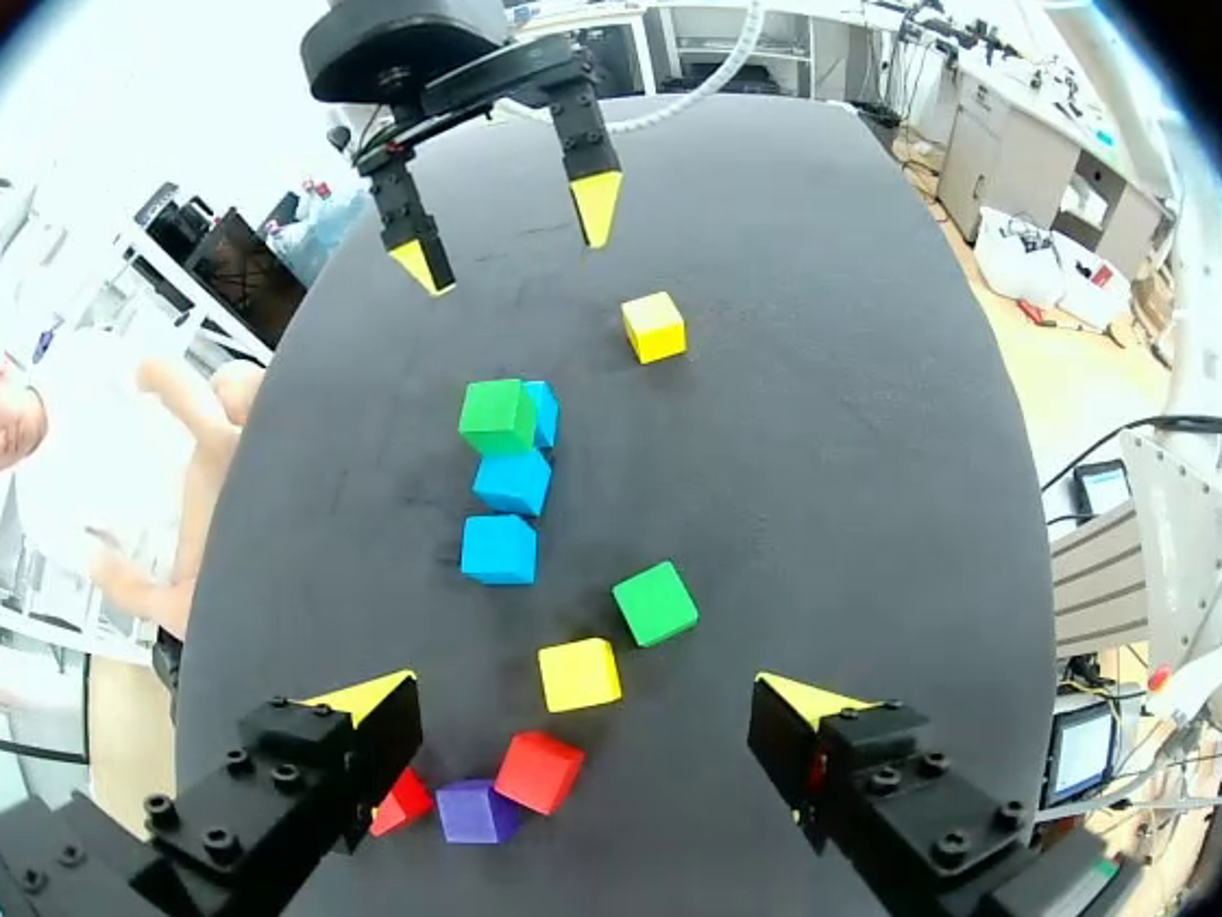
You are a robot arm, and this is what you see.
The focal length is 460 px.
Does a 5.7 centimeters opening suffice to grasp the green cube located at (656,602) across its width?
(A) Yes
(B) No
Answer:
(A)
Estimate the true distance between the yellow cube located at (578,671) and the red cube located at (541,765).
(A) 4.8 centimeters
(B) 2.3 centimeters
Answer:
(A)
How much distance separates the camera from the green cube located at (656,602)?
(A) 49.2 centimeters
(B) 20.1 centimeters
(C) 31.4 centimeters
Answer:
(B)
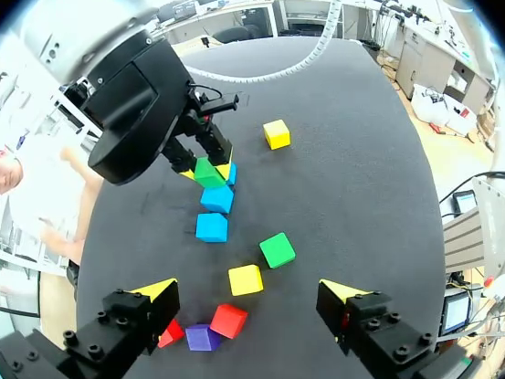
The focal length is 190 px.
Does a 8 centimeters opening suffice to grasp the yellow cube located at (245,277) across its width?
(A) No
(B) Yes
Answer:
(B)
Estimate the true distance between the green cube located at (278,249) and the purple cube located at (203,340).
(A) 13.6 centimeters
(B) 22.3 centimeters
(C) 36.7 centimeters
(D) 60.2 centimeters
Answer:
(A)
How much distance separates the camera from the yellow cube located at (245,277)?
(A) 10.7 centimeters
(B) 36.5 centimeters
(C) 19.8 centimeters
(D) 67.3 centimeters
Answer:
(C)
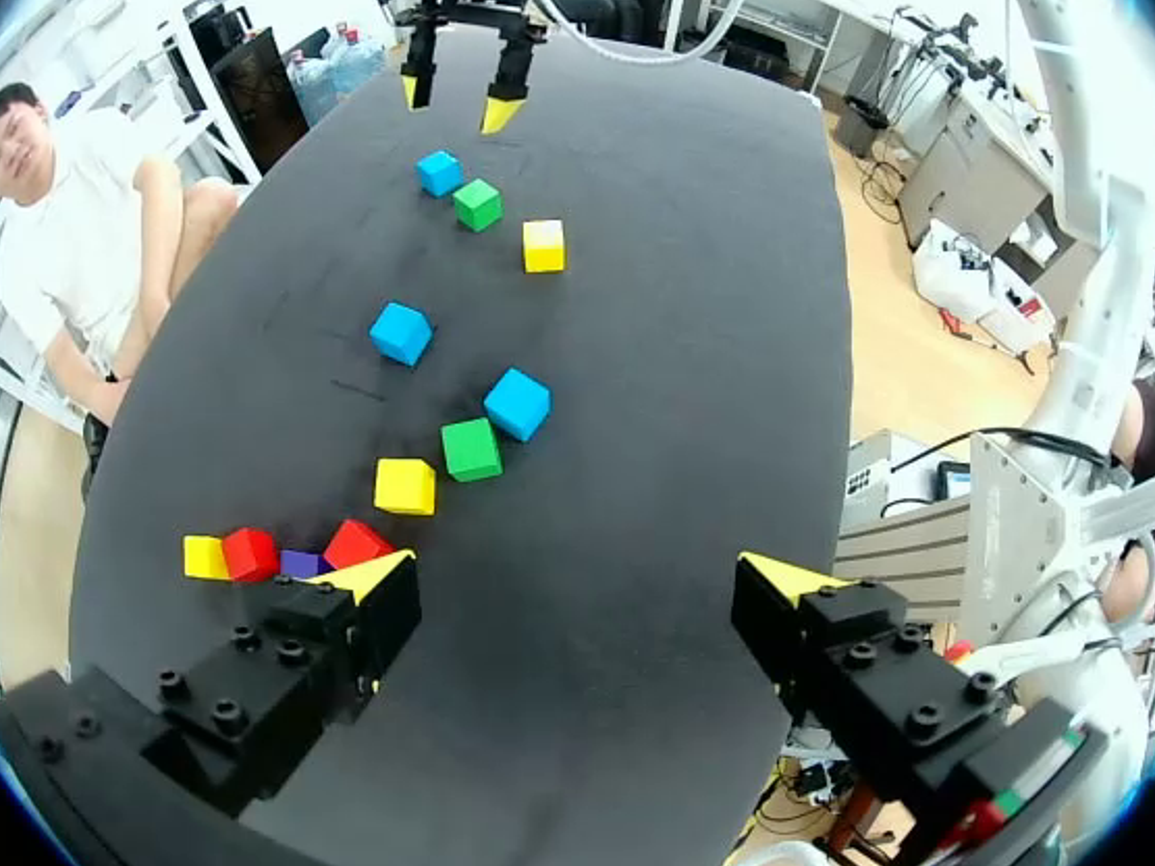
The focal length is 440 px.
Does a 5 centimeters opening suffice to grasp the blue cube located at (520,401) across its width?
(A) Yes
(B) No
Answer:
(A)
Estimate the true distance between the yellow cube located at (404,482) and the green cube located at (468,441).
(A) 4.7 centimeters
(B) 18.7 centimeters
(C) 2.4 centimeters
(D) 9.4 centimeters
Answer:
(A)
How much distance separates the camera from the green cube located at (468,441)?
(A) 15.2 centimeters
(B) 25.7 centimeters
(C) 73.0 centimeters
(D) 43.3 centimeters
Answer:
(B)
